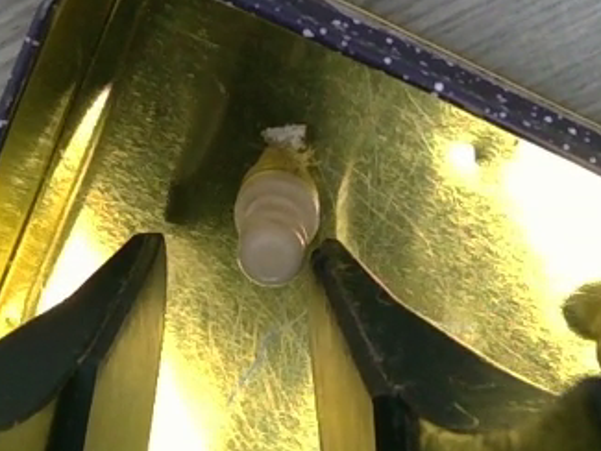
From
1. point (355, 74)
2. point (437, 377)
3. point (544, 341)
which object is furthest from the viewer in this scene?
point (544, 341)

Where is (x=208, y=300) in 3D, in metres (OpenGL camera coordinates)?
(-0.020, -0.015, -0.168)

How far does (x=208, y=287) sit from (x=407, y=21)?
67 mm

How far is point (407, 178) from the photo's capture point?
0.519ft

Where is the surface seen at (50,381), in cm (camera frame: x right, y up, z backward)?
(-2.5, -1.6, -8.0)

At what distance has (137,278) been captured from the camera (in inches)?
4.61

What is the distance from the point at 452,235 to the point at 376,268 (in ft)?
0.054

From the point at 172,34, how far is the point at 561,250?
87 mm

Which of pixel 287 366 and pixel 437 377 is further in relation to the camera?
pixel 287 366

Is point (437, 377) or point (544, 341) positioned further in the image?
point (544, 341)

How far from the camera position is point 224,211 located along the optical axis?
162 millimetres

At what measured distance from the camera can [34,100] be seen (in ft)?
0.370

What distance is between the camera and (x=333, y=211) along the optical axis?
0.529 ft

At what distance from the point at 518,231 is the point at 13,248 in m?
0.103

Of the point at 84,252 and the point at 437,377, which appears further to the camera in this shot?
the point at 84,252

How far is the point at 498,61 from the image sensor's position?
0.500 feet

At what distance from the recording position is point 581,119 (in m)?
0.154

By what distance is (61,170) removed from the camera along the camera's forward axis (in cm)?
16.0

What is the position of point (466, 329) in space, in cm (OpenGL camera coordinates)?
(3.4, -2.1, -17.0)

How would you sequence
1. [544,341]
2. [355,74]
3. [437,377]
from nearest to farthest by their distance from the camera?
[437,377]
[355,74]
[544,341]

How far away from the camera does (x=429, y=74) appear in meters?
0.101

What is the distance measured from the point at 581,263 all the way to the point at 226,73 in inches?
3.15
